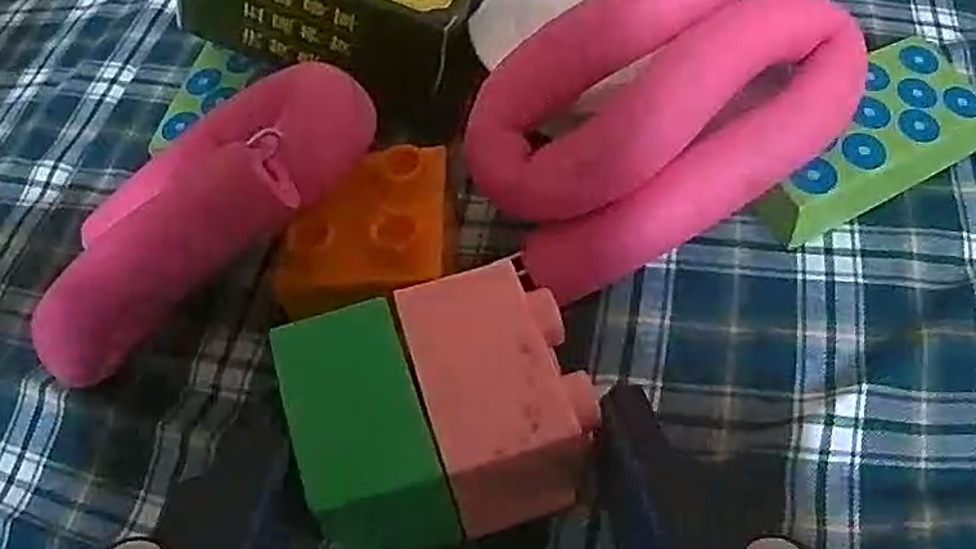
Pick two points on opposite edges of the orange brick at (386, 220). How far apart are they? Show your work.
Actual span ≈ 3.3 cm
Endpoints: (280, 249), (451, 204)
Span in the image = √((451 − 280)² + (249 − 204)²) = 177 px
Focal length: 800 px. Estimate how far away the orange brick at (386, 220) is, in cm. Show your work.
Depth = focal length × actual span / span in the image = 800 × 3.3 / 177 = 14.9 cm
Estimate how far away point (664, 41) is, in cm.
14.0
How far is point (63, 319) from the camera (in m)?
0.13
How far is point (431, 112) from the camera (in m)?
0.18
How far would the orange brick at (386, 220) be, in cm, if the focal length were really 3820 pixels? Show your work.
Depth = focal length × actual span / span in the image = 3820 × 3.3 / 177 = 71.2 cm
